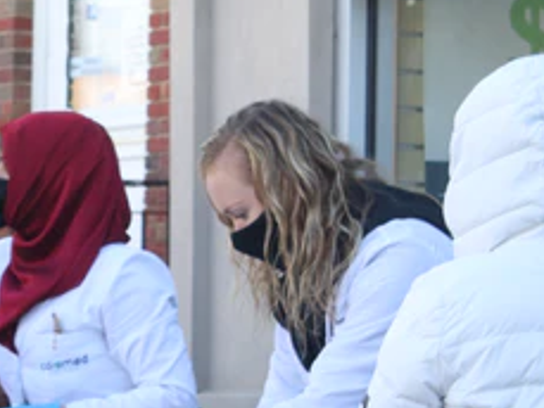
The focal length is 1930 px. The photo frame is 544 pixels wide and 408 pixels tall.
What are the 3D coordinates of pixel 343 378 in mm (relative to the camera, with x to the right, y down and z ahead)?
(159, 396, 4446)

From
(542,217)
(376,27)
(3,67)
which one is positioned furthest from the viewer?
(3,67)

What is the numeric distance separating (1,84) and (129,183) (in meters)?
1.21

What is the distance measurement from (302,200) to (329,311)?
0.27 meters

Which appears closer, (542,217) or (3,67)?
(542,217)

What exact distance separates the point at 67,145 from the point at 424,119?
1.44 m

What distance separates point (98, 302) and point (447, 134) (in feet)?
5.41

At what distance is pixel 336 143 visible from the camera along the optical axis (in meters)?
4.75

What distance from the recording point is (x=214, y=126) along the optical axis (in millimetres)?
6541

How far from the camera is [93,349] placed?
5.27 m

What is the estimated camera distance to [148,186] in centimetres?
932

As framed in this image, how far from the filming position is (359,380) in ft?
14.6

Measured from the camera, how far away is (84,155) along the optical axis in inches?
218

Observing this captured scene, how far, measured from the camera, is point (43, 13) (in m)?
10.1

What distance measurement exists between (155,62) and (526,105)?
6323mm

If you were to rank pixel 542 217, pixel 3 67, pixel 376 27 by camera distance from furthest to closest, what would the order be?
pixel 3 67, pixel 376 27, pixel 542 217

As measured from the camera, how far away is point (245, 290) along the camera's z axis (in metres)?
6.26

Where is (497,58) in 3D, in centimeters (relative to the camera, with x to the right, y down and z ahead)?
(72, -47, 636)

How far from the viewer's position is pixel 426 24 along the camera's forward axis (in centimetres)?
640

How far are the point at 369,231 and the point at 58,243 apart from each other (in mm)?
1176

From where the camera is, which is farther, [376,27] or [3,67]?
[3,67]

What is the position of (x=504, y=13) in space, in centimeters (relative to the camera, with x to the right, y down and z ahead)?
(74, -61, 627)
